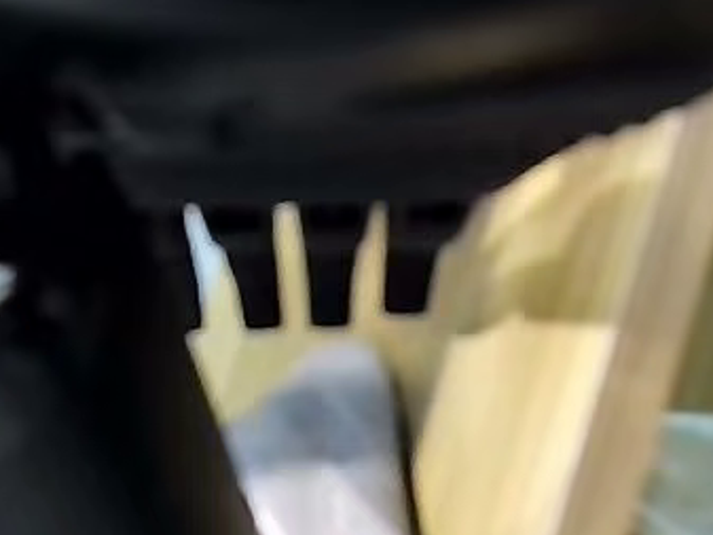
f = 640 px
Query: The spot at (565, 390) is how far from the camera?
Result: Around 12.3 centimeters.
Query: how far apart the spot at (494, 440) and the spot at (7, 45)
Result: Around 12.4 centimeters.
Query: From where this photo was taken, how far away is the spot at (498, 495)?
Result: Around 13.1 centimeters.
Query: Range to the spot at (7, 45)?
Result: Around 4.4 centimeters.
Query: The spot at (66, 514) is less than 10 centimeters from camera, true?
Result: Yep.
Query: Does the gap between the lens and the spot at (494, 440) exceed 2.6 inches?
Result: Yep.
